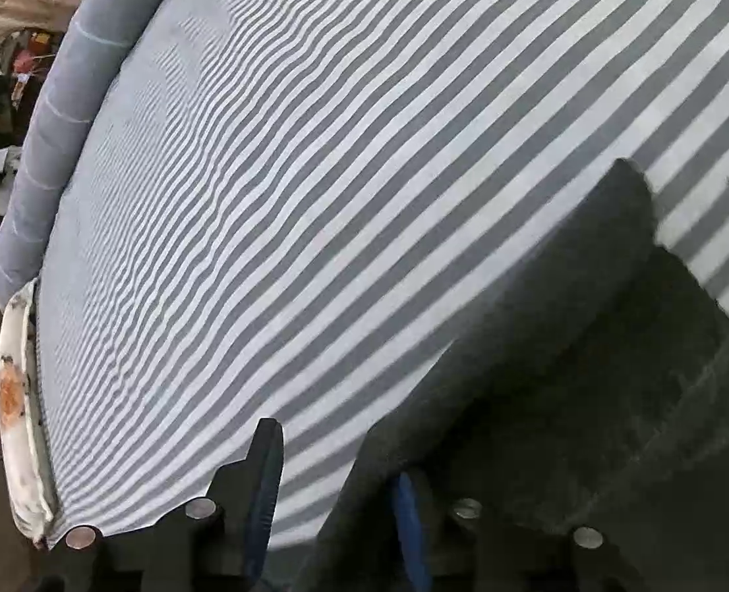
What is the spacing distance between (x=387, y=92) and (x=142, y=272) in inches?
11.34

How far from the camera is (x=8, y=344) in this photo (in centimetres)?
71.5

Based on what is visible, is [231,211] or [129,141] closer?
[231,211]

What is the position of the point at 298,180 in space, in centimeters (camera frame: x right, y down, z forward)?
(-3.7, -6.8, 22.9)

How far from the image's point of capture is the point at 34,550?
27.91 inches

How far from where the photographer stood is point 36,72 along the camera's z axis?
156.8 cm

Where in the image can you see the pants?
(566,421)

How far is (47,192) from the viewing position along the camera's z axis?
0.726 m

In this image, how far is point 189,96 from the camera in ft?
1.161

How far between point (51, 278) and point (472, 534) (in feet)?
3.237

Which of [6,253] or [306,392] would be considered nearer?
[306,392]

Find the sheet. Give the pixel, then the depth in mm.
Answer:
[401, 111], 191 mm

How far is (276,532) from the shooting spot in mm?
205

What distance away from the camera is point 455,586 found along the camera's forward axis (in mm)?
58

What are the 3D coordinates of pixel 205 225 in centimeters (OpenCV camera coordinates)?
(-11.8, -5.5, 28.7)

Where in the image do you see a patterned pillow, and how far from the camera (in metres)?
[19, 381], 0.676 metres

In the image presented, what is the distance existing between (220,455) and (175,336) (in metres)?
0.106

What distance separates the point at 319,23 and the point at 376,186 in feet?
0.507

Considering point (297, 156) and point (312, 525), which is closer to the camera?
point (312, 525)

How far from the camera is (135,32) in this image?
57.7cm
